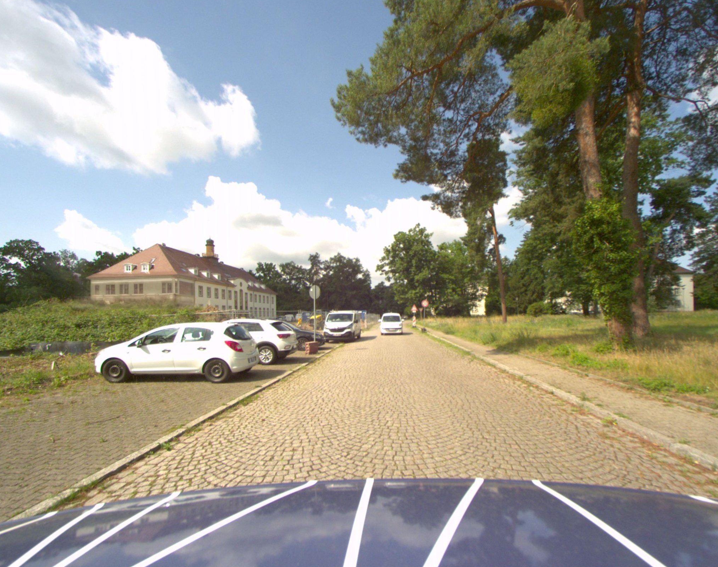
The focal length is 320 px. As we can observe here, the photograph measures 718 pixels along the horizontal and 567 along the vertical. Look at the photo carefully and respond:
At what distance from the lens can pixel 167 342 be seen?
30.8 feet

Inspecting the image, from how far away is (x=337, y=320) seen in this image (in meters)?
21.9

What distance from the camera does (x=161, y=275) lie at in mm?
59356

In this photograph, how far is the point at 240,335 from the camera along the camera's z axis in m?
9.05

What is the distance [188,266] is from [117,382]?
66943 millimetres

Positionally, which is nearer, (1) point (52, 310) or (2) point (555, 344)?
(2) point (555, 344)

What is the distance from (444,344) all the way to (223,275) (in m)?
71.8

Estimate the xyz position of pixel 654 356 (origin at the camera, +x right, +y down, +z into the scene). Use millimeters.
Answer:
(8055, 1991, 8301)

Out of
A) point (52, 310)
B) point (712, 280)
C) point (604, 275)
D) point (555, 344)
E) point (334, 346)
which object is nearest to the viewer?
point (604, 275)

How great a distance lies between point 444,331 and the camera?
964 inches

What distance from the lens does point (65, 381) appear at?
815 centimetres

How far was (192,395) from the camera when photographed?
7.20 meters

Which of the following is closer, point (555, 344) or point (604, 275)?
point (604, 275)

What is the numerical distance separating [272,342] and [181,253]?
7054cm

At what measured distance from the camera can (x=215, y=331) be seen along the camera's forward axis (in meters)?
8.13

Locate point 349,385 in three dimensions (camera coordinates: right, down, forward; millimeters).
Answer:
(-203, 2443, 7496)

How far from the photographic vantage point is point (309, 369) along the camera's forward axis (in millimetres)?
10805

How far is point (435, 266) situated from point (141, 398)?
52.1 m

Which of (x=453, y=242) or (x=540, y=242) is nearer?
(x=540, y=242)

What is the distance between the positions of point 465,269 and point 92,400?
63.8 meters

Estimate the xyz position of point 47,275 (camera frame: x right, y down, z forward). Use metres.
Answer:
(-67.07, -1.29, 73.43)

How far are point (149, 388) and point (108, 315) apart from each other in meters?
14.2

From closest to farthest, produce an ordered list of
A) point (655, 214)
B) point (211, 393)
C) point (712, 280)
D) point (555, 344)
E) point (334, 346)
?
point (211, 393), point (555, 344), point (334, 346), point (655, 214), point (712, 280)
